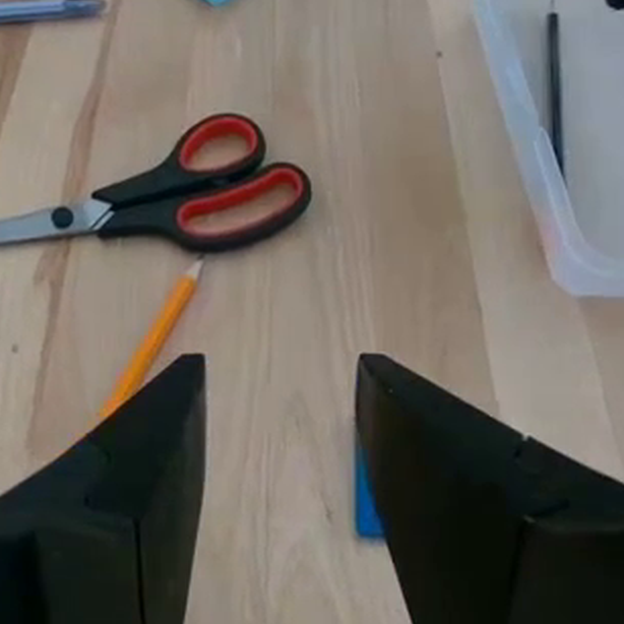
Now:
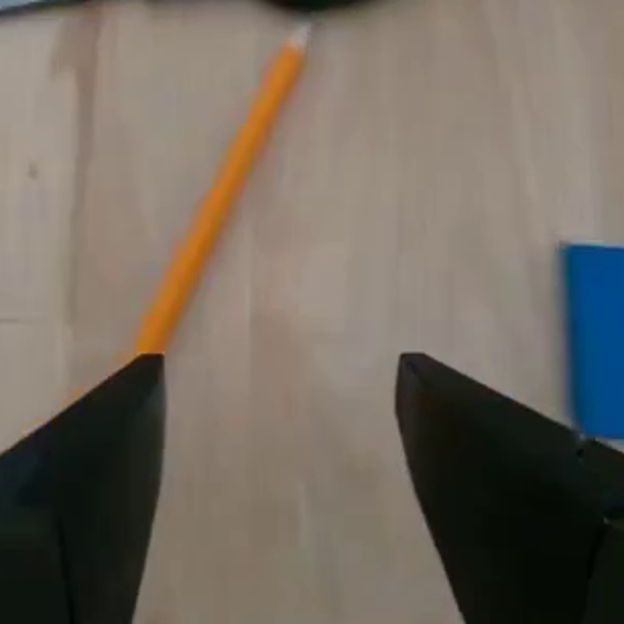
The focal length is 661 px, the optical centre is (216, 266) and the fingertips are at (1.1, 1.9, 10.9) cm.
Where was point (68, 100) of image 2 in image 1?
[42, 303]
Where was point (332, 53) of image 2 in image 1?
[214, 282]
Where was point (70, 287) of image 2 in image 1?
[31, 426]
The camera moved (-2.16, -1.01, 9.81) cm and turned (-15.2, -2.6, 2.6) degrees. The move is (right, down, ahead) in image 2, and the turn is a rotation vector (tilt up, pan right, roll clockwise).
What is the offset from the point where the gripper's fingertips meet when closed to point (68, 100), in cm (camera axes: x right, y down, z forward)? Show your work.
In image 1: (42, 303)
Lens distortion: small
Without the rotation = (42, 303) rotated by (15.2, 2.6, -2.6) degrees = (69, 133)
Shift in y = 133 − 100 = 33 px
Pixels from centre = 133 − 266 = -133 px
Depth = (focal length × move down − pixels from centre × move ahead) / shift = (661 × (-1.01) − (-133) × 9.81) / 33 = (-667.61 − (-1304.73)) / 33 = 637.12 / 33 = 19.3 cm
Right of the camera = (x − centre x) × depth / focal length = (68 − 216) × 19.3 / 661 = -4.3 cm
Down from the camera = (y − centre y) × depth / focal length = (100 − 266) × 19.3 / 661 = -4.8 cm
From the fingertips = (right, down, depth) − fingertips = (-4.3, -4.8, 19.3) − (1.1, 1.9, 10.9) = (-5.4, -6.7, 8.4) cm
Would closing now pinch that exact spot? no
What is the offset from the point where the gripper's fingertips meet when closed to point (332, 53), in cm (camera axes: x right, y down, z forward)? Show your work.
In image 1: (214, 282)
Lens distortion: small
Without the rotation = (214, 282) rotated by (15.2, 2.6, -2.6) degrees = (241, 103)
Shift in x = 241 − 332 = -91 px
Pixels from centre = 241 − 216 = 25 px
Depth = (focal length × move right − pixels from centre × move ahead) / shift = (661 × (-2.16) − 25 × 9.81) / (-91) = (-1427.76 − 245.25) / (-91) = -1673.01 / (-91) = 18.4 cm
Right of the camera = (x − centre x) × depth / focal length = (332 − 216) × 18.4 / 661 = 3.2 cm
Down from the camera = (y − centre y) × depth / focal length = (53 − 266) × 18.4 / 661 = -5.9 cm
From the fingertips = (right, down, depth) − fingertips = (3.2, -5.9, 18.4) − (1.1, 1.9, 10.9) = (2.1, -7.8, 7.5) cm
Would closing now pinch that exact spot? no
